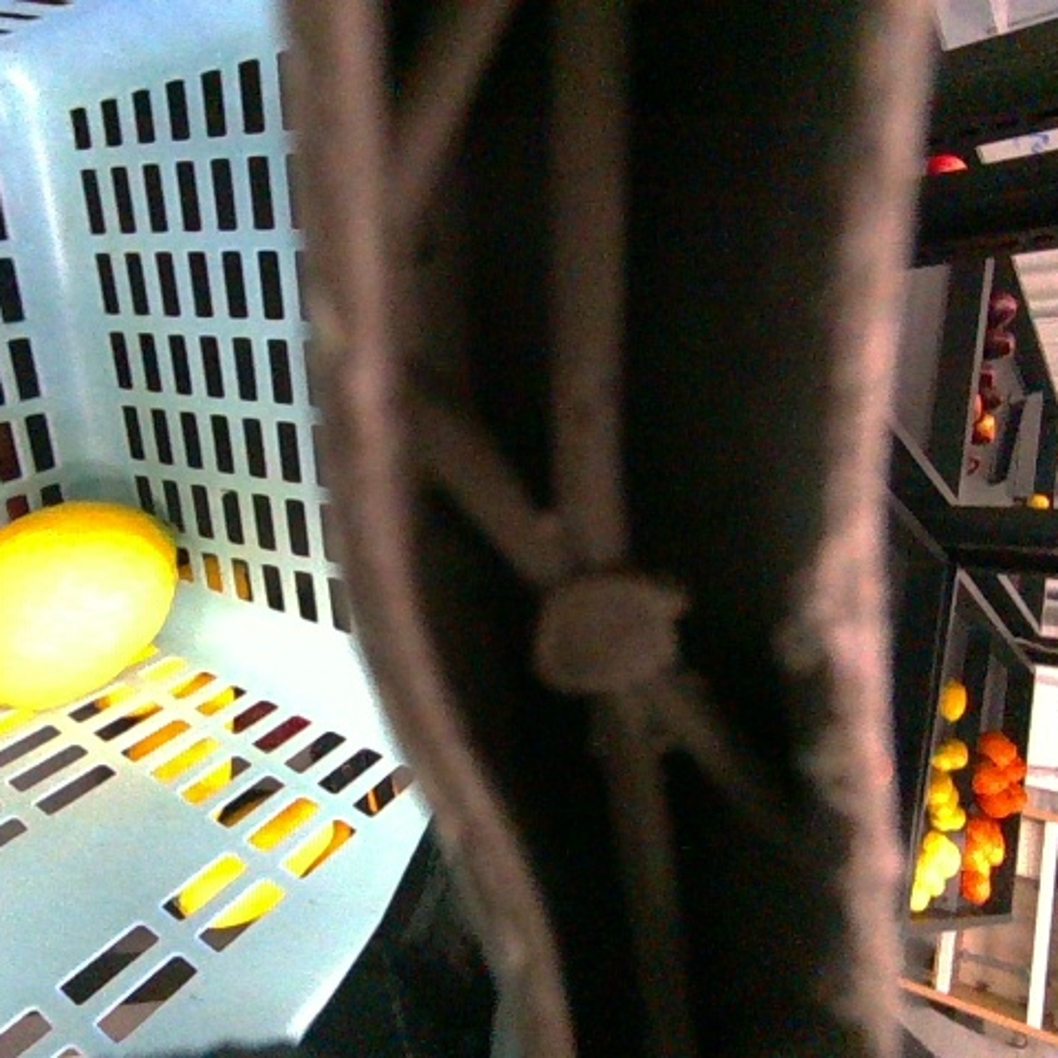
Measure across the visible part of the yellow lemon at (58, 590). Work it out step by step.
Real size ≈ 6.7 cm
Edge pixels: (58, 505), (58, 706)
Apparent size = 706 - 505 = 201 px
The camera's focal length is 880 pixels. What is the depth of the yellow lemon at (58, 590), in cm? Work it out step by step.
Distance = focal length * real size / apparent size = 880 * 6.7 / 201 = 29.3 cm
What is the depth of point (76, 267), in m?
0.295
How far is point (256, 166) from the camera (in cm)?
24.6
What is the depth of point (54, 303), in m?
0.298
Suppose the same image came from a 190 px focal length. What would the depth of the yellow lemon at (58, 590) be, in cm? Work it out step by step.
Distance = focal length * real size / apparent size = 190 * 6.7 / 201 = 6.3 cm
